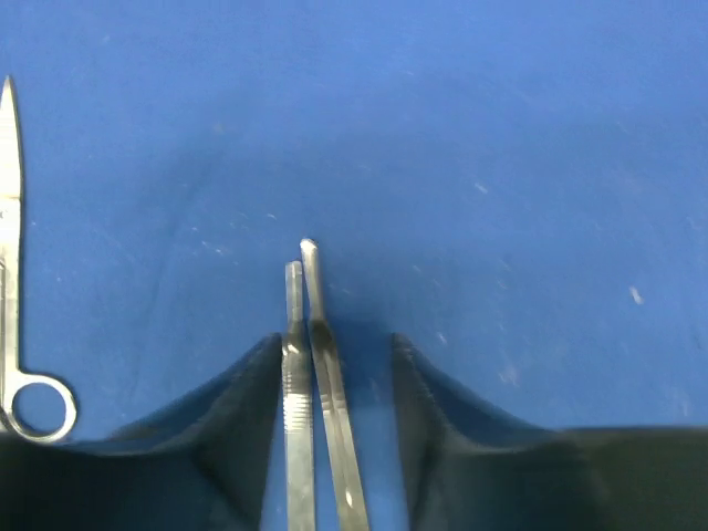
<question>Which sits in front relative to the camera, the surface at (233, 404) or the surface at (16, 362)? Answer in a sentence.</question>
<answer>Between the surface at (233, 404) and the surface at (16, 362), the one more in the foreground is the surface at (233, 404).</answer>
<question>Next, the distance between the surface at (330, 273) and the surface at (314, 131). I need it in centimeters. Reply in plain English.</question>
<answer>Straight-line distance, the surface at (330, 273) to the surface at (314, 131): 5.3 centimeters.</answer>
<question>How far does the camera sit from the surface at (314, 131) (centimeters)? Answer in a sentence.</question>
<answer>Seen from the camera, the surface at (314, 131) lies at a depth of 15.7 centimeters.</answer>
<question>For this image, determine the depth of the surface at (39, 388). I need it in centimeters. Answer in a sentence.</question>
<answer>In this image, the depth of the surface at (39, 388) is roughly 17.4 centimeters.</answer>
